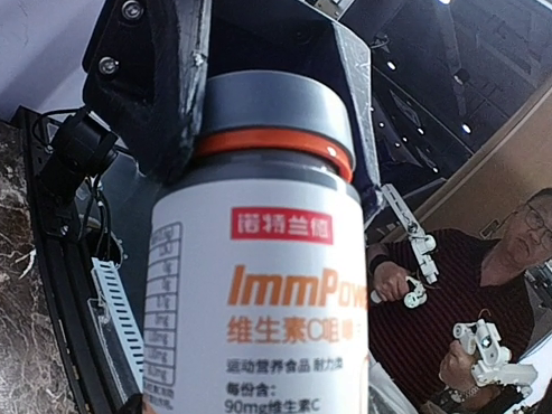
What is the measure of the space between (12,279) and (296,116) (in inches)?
16.59

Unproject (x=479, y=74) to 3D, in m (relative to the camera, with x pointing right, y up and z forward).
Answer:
(2.376, 1.511, 3.850)

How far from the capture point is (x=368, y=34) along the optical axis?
2.295 ft

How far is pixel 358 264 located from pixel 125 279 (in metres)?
0.508

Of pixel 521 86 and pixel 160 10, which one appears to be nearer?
pixel 160 10

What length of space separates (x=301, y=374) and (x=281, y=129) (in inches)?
1.84

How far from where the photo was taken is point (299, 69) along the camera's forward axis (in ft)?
0.481

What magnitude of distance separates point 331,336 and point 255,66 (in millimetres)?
110

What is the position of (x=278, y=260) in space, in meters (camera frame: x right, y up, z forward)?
(0.000, -0.009, 0.067)

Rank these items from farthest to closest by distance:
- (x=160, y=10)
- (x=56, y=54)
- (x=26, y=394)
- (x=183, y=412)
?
(x=56, y=54)
(x=26, y=394)
(x=160, y=10)
(x=183, y=412)

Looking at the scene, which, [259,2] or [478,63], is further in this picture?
[478,63]

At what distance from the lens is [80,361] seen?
35.8 cm

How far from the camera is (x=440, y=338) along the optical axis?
981mm

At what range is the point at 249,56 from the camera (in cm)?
13.9

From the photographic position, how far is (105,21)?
0.113m

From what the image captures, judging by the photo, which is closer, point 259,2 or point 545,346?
point 259,2

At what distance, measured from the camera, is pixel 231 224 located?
6.9 cm

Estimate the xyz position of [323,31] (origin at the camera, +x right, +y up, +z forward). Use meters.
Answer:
(0.019, 0.068, 0.139)

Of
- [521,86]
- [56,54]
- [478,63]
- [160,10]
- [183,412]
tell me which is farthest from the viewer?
[478,63]

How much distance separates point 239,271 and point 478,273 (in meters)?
1.149

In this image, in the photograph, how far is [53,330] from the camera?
358mm

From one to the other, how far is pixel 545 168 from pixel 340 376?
101.26 inches

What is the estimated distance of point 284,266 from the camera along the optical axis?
6.7 cm
